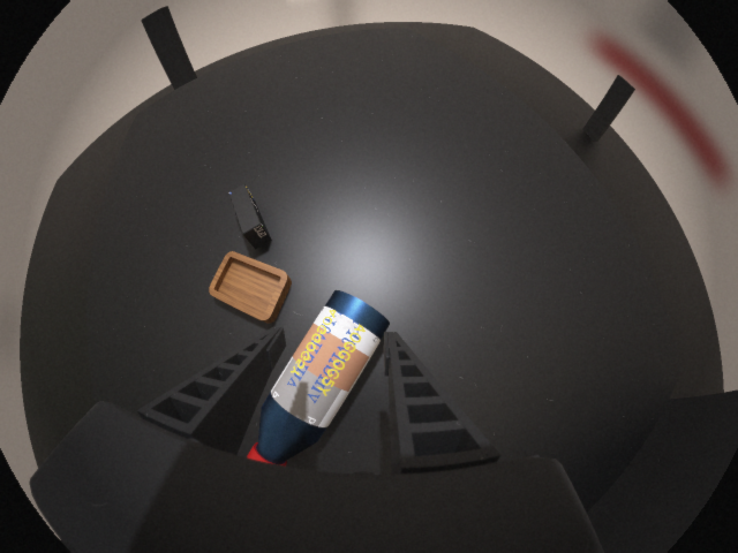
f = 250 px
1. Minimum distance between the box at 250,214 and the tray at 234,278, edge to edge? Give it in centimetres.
~1.4 centimetres.
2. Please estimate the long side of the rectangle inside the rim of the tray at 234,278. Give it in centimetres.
~6.4 centimetres.
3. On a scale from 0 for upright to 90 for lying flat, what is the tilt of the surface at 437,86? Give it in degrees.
~90°.
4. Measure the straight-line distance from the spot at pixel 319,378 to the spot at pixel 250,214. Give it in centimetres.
~16.3 centimetres.
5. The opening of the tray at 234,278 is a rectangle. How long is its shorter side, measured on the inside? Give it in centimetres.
~3.7 centimetres.
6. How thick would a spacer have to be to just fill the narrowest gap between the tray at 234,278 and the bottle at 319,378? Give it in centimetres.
~4.1 centimetres.
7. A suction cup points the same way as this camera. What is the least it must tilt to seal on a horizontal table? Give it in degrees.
~20°.
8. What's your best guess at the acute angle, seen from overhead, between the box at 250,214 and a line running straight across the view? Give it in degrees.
~59°.
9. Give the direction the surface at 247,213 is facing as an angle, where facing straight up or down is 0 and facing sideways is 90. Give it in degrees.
~1°.
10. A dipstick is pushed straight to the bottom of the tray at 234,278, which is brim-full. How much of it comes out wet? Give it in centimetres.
~0.8 centimetres.
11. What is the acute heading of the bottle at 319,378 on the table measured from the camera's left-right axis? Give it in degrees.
~60°.
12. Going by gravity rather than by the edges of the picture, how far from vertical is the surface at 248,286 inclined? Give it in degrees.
~90°.
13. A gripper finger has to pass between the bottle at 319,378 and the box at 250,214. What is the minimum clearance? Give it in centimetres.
~9.6 centimetres.
